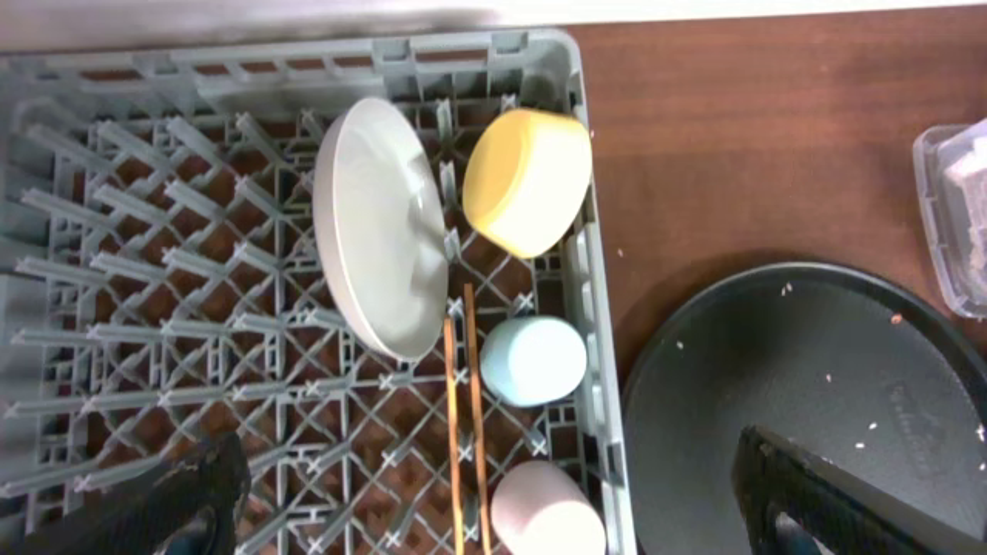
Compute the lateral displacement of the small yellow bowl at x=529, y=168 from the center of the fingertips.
Estimate: 2.5 cm to the right.
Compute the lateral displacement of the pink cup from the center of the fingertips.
Estimate: 3.6 cm to the right.
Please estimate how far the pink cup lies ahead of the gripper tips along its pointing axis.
Roughly 15.8 cm ahead of the tips.
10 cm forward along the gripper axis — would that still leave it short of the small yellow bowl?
Yes.
